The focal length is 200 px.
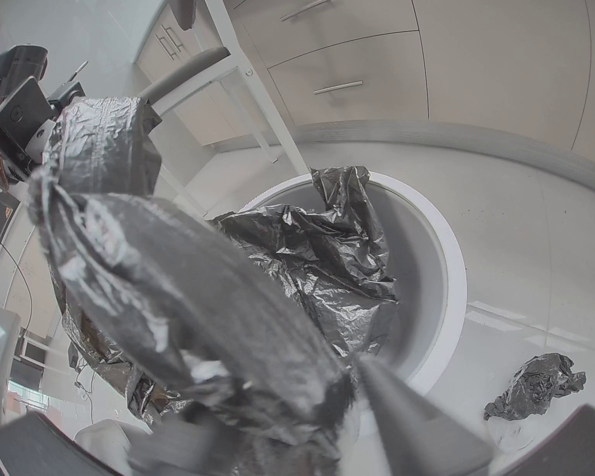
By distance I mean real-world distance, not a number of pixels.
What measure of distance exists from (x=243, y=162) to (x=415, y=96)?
2.612 ft

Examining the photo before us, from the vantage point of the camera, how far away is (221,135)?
0.97 meters

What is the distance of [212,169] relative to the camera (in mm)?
1111

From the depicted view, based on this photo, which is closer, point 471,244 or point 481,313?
point 481,313

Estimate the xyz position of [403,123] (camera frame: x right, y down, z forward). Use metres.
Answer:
(0.314, -0.350, 0.514)

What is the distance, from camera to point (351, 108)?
1.712 feet

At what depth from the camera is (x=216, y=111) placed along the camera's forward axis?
0.82 metres

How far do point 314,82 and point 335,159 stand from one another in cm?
25.5

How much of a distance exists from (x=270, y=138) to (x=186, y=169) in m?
0.61

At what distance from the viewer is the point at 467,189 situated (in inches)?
15.12

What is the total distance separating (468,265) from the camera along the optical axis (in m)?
0.30

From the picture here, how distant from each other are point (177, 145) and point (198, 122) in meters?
0.21

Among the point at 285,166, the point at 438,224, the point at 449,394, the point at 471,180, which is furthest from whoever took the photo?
the point at 285,166

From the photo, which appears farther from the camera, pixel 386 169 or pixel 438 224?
pixel 386 169

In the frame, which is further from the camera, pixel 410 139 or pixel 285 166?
pixel 285 166

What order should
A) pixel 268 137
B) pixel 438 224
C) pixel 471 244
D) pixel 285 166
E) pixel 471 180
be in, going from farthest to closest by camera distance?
1. pixel 268 137
2. pixel 285 166
3. pixel 471 180
4. pixel 471 244
5. pixel 438 224

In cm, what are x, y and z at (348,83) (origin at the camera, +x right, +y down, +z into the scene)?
(12.8, -40.5, 44.1)

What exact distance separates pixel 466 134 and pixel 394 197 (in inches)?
21.01

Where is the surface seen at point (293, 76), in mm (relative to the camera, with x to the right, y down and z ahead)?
(-15, -492, 518)

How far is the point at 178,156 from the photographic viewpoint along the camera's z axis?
1070mm

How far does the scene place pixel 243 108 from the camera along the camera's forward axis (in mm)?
644

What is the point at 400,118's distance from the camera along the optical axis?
46.0 centimetres

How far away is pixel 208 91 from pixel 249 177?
1.444 feet
